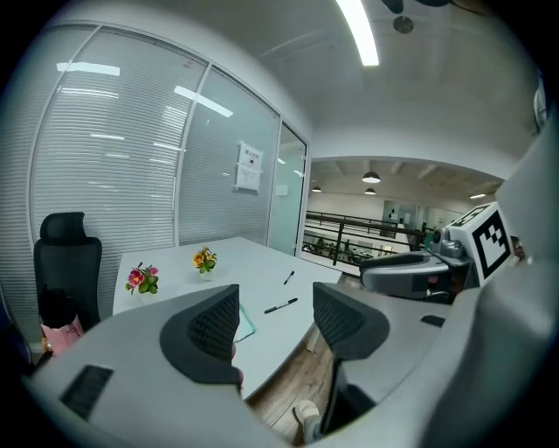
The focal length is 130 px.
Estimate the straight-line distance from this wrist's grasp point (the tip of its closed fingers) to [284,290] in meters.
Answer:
0.500

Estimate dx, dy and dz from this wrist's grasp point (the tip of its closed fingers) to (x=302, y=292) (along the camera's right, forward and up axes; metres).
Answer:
(0.099, 0.420, -0.258)

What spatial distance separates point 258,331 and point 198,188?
1038 mm

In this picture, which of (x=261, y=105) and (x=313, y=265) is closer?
(x=313, y=265)

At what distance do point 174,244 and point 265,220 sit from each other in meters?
1.057

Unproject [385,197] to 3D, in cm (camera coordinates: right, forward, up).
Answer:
(363.3, 370.3, 81.8)

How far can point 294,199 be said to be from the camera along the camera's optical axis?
2.372 meters

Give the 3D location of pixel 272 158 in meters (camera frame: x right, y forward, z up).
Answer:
(-0.067, 1.613, 0.812)

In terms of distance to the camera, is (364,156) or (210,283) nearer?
(210,283)

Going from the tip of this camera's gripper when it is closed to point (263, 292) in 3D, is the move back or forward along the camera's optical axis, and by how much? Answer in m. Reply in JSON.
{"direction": "forward", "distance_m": 0.399}

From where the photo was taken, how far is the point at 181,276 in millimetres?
519

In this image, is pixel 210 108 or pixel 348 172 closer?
pixel 210 108

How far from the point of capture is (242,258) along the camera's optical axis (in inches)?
32.41

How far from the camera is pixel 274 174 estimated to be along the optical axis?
1.665 metres

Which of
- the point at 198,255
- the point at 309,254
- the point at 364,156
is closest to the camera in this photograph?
the point at 198,255

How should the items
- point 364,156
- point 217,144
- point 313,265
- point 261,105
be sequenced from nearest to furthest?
point 313,265 → point 217,144 → point 261,105 → point 364,156

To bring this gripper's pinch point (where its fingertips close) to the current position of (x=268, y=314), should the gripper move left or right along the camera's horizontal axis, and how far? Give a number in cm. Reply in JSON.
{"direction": "left", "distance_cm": 4.0}

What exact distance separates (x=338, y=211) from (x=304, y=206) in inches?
98.89

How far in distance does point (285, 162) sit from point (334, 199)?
10.193 ft

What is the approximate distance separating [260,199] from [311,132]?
196.9 cm

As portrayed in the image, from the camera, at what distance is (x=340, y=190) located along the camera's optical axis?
4.350 m

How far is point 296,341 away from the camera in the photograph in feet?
0.961

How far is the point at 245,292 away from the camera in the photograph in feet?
1.631

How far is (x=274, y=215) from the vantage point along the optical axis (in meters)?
1.850

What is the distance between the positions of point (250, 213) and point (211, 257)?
0.952 m

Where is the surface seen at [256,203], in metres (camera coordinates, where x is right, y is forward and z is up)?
(-0.251, 1.503, 0.209)

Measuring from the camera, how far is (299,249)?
2.550 meters
